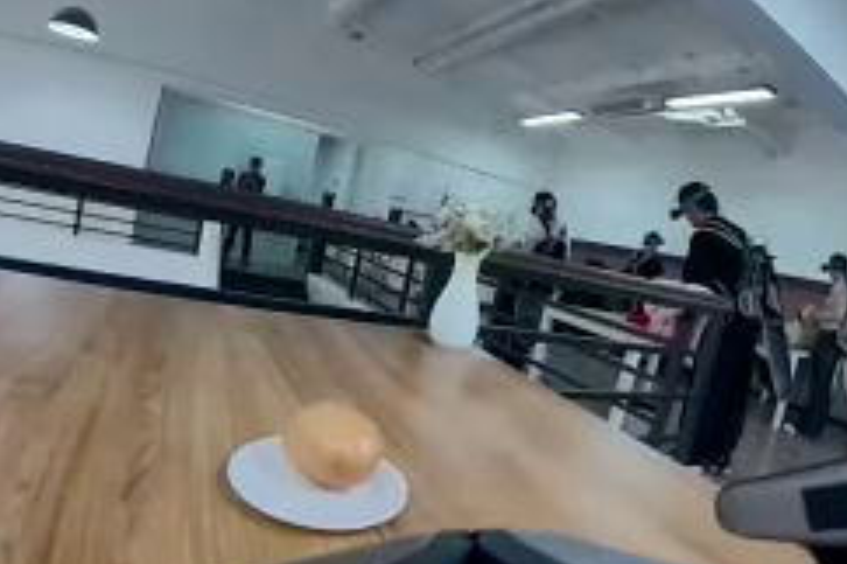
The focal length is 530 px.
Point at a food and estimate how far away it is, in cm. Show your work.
Location: (334, 446)
Opposite edges: (299, 411), (366, 478)
Apparent size = sqrt((366 - 299)^2 + (478 - 411)^2) = 95 px
Physical size ≈ 7.9 cm
Distance from the camera = focal length * physical size / apparent size = 530 * 7.9 / 95 = 44.1 cm
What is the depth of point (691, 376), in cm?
202.8
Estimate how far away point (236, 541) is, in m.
0.33
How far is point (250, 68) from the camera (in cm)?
567.1
